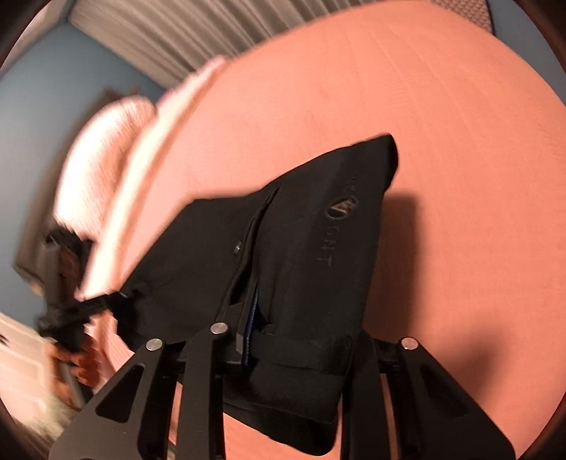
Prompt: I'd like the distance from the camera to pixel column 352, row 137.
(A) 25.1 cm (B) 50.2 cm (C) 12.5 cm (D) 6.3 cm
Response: (A) 25.1 cm

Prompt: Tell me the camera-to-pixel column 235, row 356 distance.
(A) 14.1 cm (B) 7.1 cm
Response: (B) 7.1 cm

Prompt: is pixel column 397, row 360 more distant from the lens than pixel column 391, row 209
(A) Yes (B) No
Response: (B) No

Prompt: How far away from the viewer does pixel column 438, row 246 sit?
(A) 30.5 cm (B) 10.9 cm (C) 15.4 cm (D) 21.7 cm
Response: (C) 15.4 cm

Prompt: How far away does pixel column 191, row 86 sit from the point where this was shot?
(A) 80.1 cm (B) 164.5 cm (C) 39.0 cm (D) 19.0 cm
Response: (A) 80.1 cm

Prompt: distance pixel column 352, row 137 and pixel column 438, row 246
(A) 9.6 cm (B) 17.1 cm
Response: (B) 17.1 cm

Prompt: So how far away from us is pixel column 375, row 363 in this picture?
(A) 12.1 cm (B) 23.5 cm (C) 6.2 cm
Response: (C) 6.2 cm

